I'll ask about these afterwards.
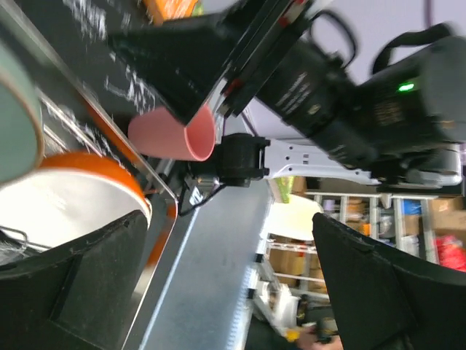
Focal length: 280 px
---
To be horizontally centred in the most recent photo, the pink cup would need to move right.
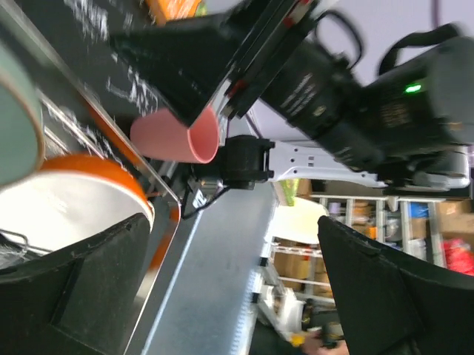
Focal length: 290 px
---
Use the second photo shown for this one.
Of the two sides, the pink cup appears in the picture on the left.
